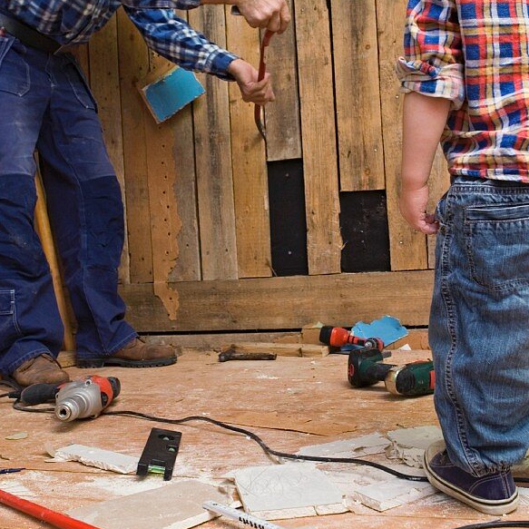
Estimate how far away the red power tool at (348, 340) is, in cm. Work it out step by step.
Opposite edges: (318, 337), (384, 343)
Real size across the line of sight: about 23.4 cm
Apparent size = sqrt((384 - 318)^2 + (343 - 337)^2) = 66 px
Focal length: about 770 px
Depth = focal length * real size / apparent size = 770 * 23.4 / 66 = 273.0 cm
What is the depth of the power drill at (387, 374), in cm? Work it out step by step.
Opposite edges: (347, 364), (434, 382)
Real size across the line of sight: about 24.3 cm
Apparent size = sqrt((434 - 347)^2 + (382 - 364)^2) = 89 px
Depth = focal length * real size / apparent size = 770 * 24.3 / 89 = 210.2 cm
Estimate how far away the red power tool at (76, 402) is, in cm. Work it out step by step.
Opposite edges: (21, 402), (120, 386)
Real size across the line of sight: about 25.9 cm
Apparent size = sqrt((120 - 21)^2 + (402 - 386)^2) = 100 px
Depth = focal length * real size / apparent size = 770 * 25.9 / 100 = 199.4 cm
